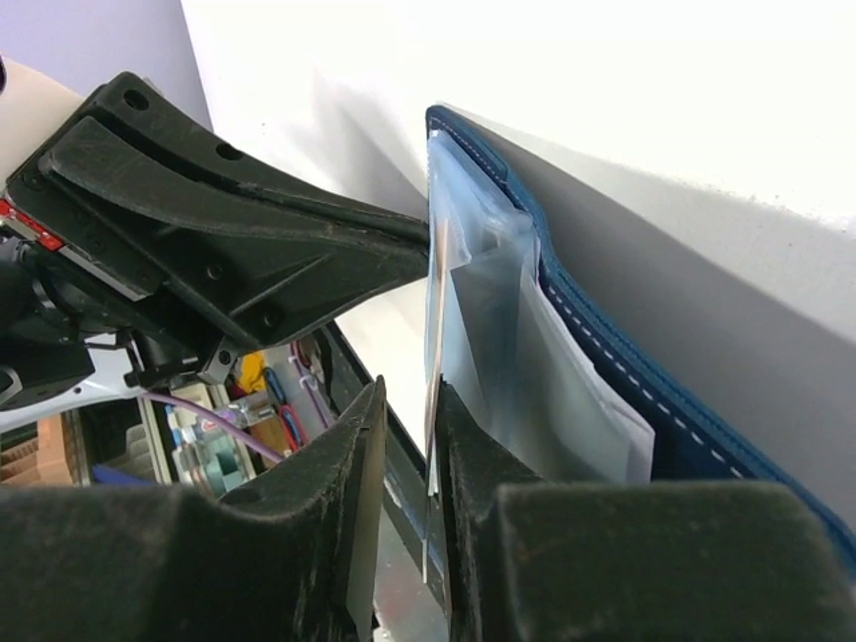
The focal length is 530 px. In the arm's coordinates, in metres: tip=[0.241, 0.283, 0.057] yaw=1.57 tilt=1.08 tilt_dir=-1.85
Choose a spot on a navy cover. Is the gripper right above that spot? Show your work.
Navy cover: pixel (629, 361)
Where the gripper would land: (532, 345)
Error right in the image ≈ 0.058 m
Error up in the image ≈ 0.049 m, after correcting for the viewing angle (in raw pixels, the point is below the landing spot)
Image right, in the arm's axes = (cos(yaw), sin(yaw)) = (cos(1.57), sin(1.57)) = (0.001, 1.000)
Image up, in the arm's axes = (-sin(yaw), cos(yaw)) = (-1.000, 0.001)
Move = error right * image right + error up * image up = 0.058 * (0.001, 1.000) + 0.049 * (-1.000, 0.001) = (-0.049, 0.058) m
New position = tip + move = (0.241, 0.283) + (-0.049, 0.058) = (0.192, 0.341) m
Distance to move = sqrt((-0.049)^2 + 0.058^2) = 0.076 m
Lined up (within 0.02 m)? 0.076 >= 0.02, so no
